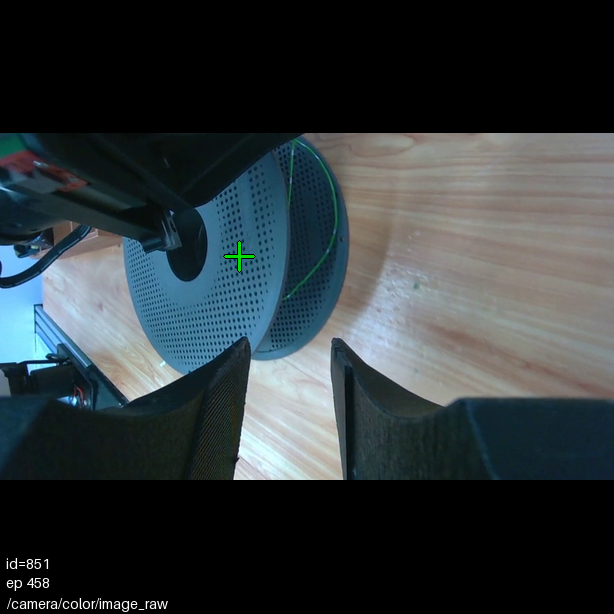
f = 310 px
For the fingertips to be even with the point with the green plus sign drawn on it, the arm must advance 6.2 cm.
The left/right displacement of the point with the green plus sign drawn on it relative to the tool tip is 3.4 cm to the left.
